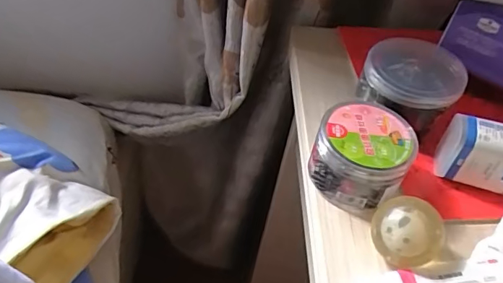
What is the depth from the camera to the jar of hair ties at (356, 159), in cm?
42.3
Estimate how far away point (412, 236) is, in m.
0.365
